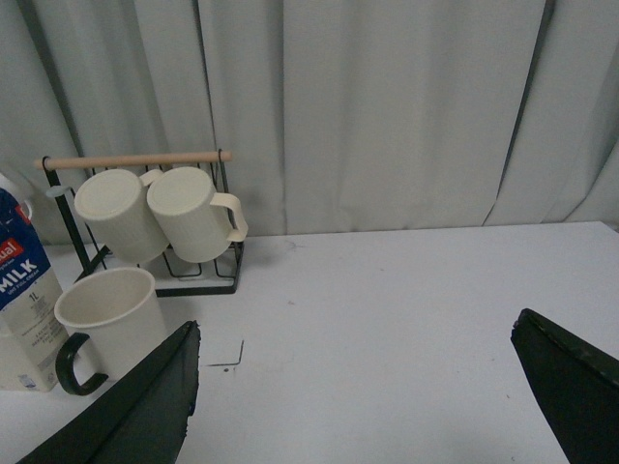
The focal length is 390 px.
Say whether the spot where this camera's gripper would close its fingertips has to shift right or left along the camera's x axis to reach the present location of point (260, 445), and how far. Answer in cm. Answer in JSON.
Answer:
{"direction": "left", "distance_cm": 5.2}

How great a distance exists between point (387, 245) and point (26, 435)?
0.505m

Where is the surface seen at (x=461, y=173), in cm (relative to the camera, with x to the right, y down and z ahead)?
(23.4, -9.8, 59.3)

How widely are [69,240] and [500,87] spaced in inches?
27.73

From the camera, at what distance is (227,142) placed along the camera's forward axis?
0.539 meters

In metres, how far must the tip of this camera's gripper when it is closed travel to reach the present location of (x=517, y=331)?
0.046

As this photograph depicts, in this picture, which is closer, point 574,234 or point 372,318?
point 372,318

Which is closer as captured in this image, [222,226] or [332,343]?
[332,343]

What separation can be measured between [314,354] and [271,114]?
1.050 ft

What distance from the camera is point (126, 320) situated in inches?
14.23

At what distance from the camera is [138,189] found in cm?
42.8

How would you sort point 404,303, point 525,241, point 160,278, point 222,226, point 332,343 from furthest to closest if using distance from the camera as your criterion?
point 525,241, point 160,278, point 404,303, point 222,226, point 332,343

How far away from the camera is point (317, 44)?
0.476m

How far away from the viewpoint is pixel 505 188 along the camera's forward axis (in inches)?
24.15

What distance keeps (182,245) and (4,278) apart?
0.577ft

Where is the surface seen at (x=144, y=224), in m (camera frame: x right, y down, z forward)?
(-0.191, -0.014, 0.443)

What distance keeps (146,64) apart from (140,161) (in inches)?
4.80

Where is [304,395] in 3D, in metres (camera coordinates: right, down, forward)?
(-0.006, 0.159, 0.383)

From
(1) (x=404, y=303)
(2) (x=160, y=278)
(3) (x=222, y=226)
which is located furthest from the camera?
(2) (x=160, y=278)

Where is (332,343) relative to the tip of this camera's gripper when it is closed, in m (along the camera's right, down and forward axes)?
(0.018, 0.101, 0.344)

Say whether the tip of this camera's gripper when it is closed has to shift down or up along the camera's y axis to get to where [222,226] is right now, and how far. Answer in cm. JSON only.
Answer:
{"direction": "up", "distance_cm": 3.5}

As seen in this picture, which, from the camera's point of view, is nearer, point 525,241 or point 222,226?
point 222,226

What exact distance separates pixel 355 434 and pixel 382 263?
283 mm

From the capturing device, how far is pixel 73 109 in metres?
0.514

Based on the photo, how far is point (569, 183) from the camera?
621 millimetres

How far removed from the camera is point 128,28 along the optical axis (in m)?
0.454

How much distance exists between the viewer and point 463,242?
0.632 metres
